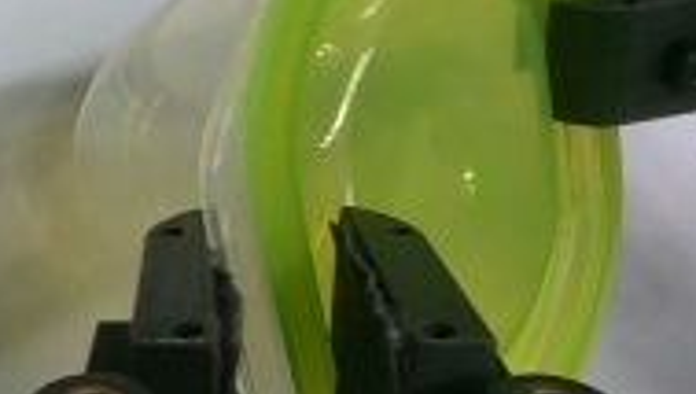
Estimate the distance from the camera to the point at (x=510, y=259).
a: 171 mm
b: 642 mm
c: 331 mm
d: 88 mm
a
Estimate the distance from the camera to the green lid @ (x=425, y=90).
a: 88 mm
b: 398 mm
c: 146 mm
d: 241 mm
c
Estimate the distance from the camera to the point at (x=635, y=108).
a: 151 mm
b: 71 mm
a
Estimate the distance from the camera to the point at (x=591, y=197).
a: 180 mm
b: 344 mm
a
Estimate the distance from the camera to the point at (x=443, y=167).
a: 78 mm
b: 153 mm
b
